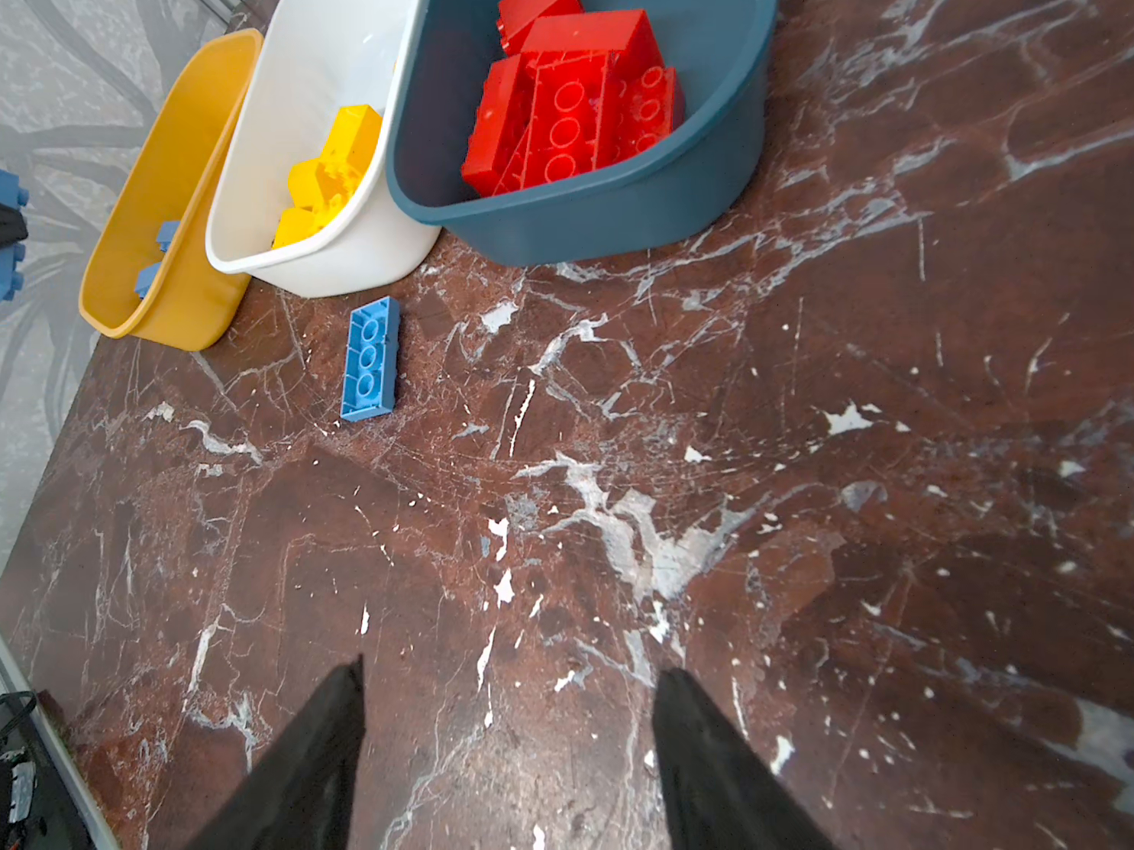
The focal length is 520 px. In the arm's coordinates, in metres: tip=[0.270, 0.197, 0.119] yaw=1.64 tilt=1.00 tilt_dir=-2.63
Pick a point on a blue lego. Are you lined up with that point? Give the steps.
Blue lego: at (369, 377)
Spot straight below the gripper: (669, 658)
Error right in the image ≈ -0.149 m
Error up in the image ≈ 0.133 m
Image right, in the arm's axes = (cos(yaw), sin(yaw)) = (cos(1.64), sin(1.64)) = (-0.069, 0.998)
Image up, in the arm's axes = (-sin(yaw), cos(yaw)) = (-0.998, -0.069)
Move = error right × image right + error up × image up = -0.149 × (-0.069, 0.998) + 0.133 × (-0.998, -0.069) = (-0.122, -0.158) m
New position = tip + move = (0.270, 0.197) + (-0.122, -0.158) = (0.148, 0.039) m
Length of the move = √((-0.122)² + (-0.158)²) = 0.200 m
Lined up (within 0.02 m)? 0.200 ≥ 0.02, so no
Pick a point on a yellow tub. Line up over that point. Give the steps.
Yellow tub: at (181, 317)
Spot straight below the gripper: (669, 658)
Error right in the image ≈ -0.317 m
Error up in the image ≈ 0.208 m
Image right, in the arm's axes = (cos(yaw), sin(yaw)) = (cos(1.64), sin(1.64)) = (-0.069, 0.998)
Image up, in the arm's axes = (-sin(yaw), cos(yaw)) = (-0.998, -0.069)
Move = error right × image right + error up × image up = -0.317 × (-0.069, 0.998) + 0.208 × (-0.998, -0.069) = (-0.186, -0.331) m
New position = tip + move = (0.270, 0.197) + (-0.186, -0.331) = (0.084, -0.134) m
Length of the move = √((-0.186)² + (-0.331)²) = 0.380 m
Lined up to begin with (within 0.02 m)? 0.380 ≥ 0.02, so no
